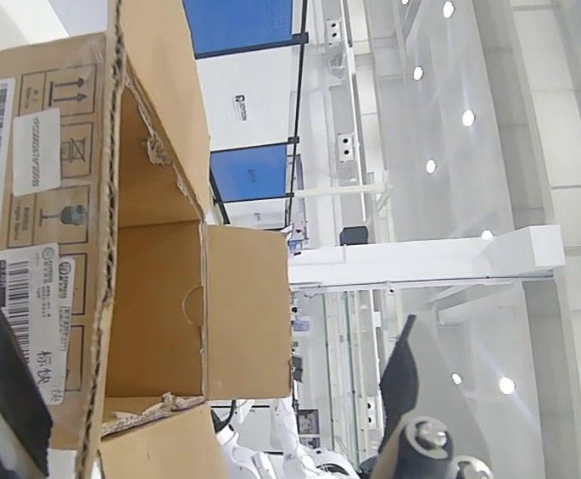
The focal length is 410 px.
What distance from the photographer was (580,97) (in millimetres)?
4928

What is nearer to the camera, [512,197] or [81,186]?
[81,186]

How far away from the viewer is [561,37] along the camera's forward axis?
5132 millimetres

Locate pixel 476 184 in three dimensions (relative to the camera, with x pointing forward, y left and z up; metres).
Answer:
(5.638, -2.245, 0.649)

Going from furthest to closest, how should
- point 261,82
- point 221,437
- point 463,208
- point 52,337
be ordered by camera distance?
1. point 463,208
2. point 261,82
3. point 221,437
4. point 52,337

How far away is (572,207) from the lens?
4.77m

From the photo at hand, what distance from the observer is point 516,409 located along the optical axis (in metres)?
5.10

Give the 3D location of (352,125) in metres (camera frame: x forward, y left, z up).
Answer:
(6.496, -0.865, 1.635)

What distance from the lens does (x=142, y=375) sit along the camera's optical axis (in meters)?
0.44

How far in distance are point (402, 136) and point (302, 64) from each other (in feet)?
11.89

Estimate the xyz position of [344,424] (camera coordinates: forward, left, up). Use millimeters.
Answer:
(6513, -910, -2988)

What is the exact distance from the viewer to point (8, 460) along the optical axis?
0.208 ft

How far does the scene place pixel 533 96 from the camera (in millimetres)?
4964

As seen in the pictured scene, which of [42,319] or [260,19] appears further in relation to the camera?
[260,19]

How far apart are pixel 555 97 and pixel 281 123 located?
118.36 inches

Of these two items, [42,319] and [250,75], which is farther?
[250,75]

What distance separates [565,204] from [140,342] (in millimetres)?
5265

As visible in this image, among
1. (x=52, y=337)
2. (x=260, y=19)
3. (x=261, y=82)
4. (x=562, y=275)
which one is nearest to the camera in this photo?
(x=52, y=337)

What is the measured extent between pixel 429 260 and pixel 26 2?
17.726 ft

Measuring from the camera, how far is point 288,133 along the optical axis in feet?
13.90

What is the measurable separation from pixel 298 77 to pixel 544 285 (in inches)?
145.27

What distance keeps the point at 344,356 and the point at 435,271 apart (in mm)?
2268

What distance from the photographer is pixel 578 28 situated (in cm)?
487.1
